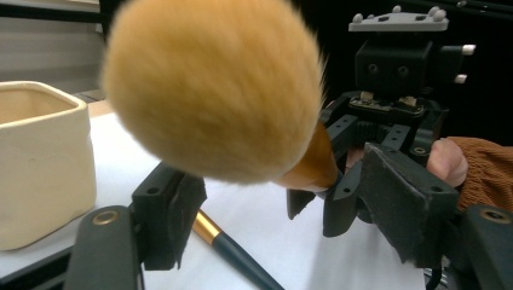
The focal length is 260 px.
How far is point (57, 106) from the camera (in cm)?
22.7
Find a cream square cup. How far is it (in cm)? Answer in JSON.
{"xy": [47, 158], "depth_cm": 19.3}
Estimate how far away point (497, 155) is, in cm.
23.4
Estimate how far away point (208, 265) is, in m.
0.227
